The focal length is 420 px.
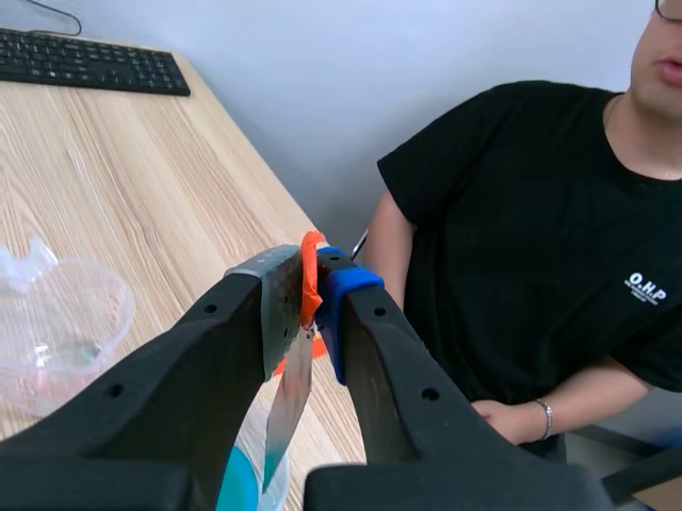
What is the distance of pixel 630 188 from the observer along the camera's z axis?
0.545 m

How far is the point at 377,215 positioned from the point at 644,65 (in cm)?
41.9

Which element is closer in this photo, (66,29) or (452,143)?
(452,143)

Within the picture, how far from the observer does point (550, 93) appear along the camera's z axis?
59.2 centimetres

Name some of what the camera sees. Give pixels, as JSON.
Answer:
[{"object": "thin bracelet", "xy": [549, 417]}]

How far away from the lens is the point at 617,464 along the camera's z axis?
5.161ft

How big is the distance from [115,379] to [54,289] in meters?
0.318

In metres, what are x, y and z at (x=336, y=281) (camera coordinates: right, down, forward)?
(-0.003, 0.007, 0.103)

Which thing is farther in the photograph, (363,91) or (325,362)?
(363,91)

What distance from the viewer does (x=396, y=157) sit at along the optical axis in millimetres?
696

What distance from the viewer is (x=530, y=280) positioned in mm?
604

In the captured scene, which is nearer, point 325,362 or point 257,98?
point 325,362

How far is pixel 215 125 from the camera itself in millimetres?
676

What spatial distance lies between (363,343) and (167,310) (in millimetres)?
375

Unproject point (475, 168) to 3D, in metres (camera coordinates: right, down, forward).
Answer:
(0.194, -0.128, 0.630)

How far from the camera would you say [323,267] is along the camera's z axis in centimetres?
11.5

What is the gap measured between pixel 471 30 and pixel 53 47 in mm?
674

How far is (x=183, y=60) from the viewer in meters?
0.780
